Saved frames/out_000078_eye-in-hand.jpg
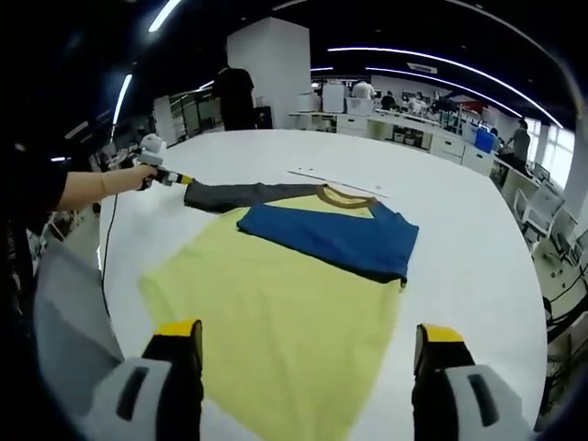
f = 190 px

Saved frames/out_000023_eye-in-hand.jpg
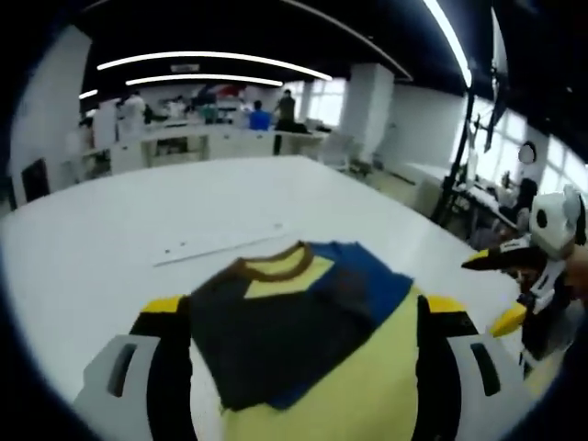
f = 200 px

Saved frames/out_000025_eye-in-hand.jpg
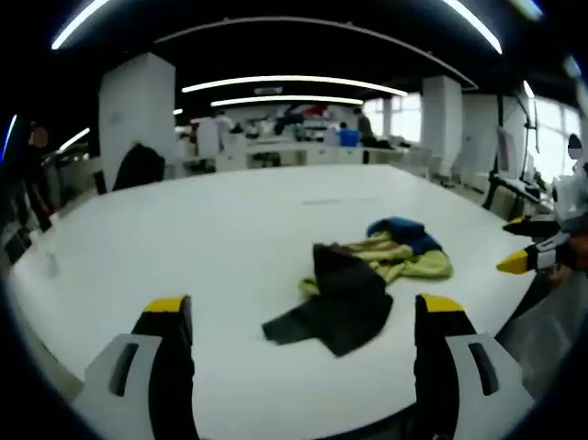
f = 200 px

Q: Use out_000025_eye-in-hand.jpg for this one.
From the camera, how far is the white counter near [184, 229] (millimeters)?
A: 457
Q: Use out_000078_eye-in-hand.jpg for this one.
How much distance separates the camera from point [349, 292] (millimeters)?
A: 235
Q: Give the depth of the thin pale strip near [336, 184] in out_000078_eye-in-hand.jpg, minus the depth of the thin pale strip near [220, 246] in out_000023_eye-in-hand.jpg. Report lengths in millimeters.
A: 151
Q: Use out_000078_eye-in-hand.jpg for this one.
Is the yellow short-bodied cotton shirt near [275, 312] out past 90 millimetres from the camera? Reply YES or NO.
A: YES
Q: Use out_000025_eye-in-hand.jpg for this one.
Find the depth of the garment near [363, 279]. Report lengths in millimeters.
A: 242
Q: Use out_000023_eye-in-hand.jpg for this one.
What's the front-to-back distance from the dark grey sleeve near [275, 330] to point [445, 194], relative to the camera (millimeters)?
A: 474
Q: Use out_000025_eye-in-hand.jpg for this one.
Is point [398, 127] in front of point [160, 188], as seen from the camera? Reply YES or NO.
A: NO
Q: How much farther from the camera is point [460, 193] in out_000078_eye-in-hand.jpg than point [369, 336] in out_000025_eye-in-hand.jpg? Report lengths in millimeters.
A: 253
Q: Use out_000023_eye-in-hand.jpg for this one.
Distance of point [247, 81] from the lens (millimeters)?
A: 4859
